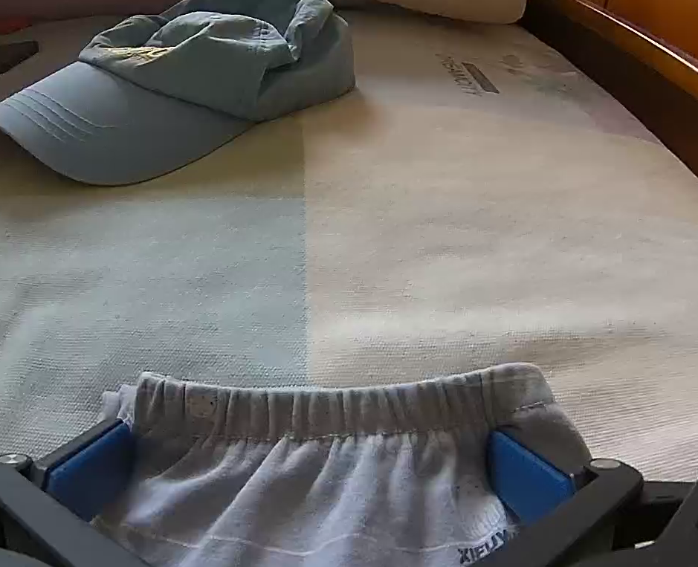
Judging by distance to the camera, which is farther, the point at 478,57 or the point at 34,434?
the point at 478,57

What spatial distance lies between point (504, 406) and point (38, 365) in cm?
15.3

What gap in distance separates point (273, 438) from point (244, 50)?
26.0 centimetres

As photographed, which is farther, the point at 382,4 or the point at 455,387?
the point at 382,4

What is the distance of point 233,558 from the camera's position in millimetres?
102

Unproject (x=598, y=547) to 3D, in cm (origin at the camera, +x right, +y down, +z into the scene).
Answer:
(3.9, 4.0, 7.2)

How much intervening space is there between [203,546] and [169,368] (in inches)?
3.39

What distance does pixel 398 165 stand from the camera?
0.304 meters

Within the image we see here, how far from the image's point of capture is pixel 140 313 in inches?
7.75

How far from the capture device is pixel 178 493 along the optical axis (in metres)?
0.108

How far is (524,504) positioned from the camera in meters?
0.104

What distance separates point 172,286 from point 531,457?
0.510 ft

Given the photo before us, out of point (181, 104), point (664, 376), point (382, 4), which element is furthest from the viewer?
point (382, 4)

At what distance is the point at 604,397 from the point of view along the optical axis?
0.187 metres

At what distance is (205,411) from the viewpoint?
0.376 feet

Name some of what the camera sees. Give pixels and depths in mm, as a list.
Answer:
- elastic waistband (330, 407): 116 mm

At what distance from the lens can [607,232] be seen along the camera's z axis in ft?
0.912

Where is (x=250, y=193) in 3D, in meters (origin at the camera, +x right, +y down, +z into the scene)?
(-0.048, -0.045, 0.268)
